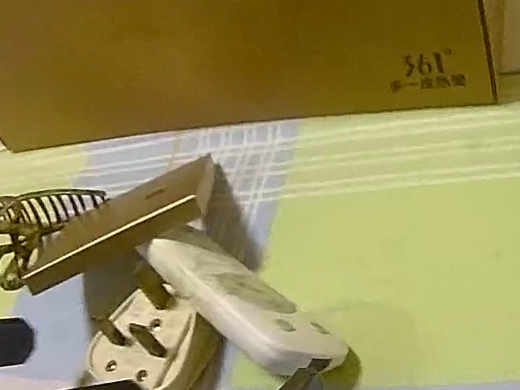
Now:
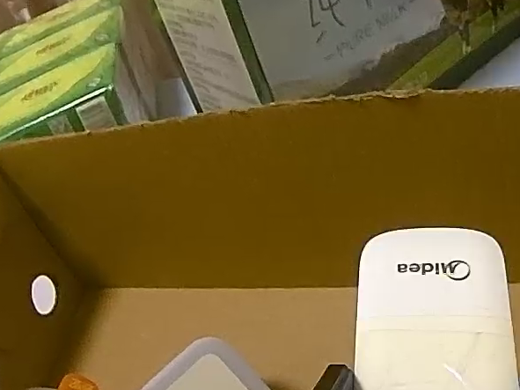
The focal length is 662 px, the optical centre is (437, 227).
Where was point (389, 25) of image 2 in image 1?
out of view
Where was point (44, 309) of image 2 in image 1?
out of view
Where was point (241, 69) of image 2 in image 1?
out of view
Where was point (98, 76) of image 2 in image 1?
out of view
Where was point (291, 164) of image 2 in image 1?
out of view
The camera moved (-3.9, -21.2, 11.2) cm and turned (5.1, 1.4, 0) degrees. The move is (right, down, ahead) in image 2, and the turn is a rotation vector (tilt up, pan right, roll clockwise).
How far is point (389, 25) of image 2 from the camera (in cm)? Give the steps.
In image 1: out of view, so can't triangulate
Depth by eye ≈ 41.2 cm
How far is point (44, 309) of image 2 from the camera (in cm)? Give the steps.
In image 1: out of view, so can't triangulate
Depth by eye ≈ 36.2 cm
